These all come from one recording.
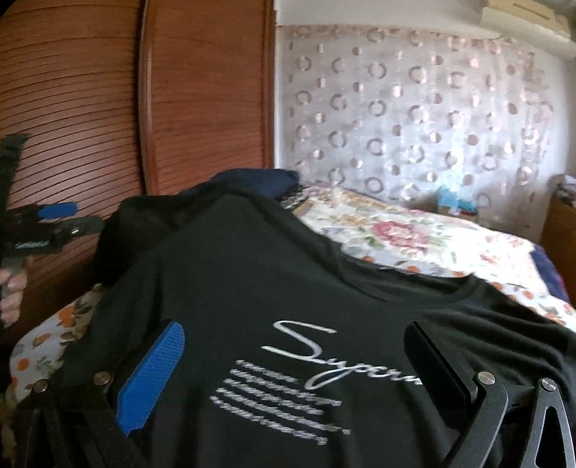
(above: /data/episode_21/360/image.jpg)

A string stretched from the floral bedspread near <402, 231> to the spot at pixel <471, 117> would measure 1.18 m.
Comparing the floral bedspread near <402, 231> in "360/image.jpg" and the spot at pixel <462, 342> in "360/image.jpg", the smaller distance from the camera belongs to the spot at pixel <462, 342> in "360/image.jpg".
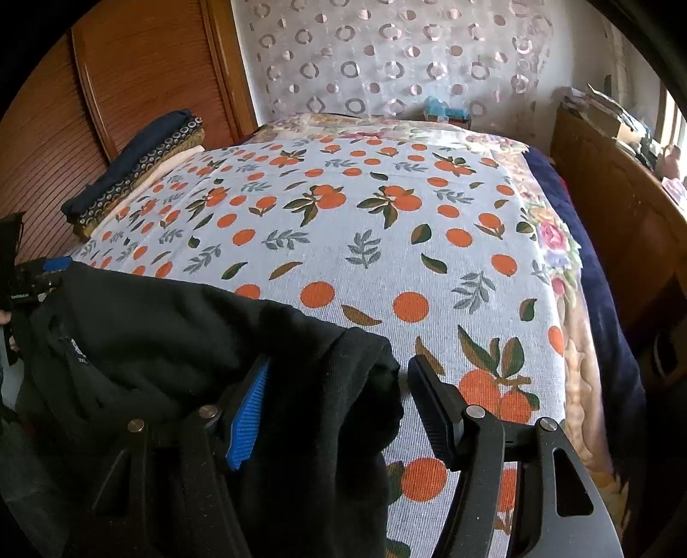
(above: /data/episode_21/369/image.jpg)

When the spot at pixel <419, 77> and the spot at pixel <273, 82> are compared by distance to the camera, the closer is the spot at pixel <419, 77>.
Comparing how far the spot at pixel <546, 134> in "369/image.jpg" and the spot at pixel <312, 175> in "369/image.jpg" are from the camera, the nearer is the spot at pixel <312, 175> in "369/image.jpg".
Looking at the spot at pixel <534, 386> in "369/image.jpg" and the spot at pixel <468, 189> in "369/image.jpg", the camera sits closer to the spot at pixel <534, 386> in "369/image.jpg".
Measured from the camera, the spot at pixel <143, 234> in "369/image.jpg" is 0.25 m away.
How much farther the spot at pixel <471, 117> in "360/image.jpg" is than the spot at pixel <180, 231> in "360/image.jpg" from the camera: 1.07 m.
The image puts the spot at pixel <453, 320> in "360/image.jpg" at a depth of 0.25 m.
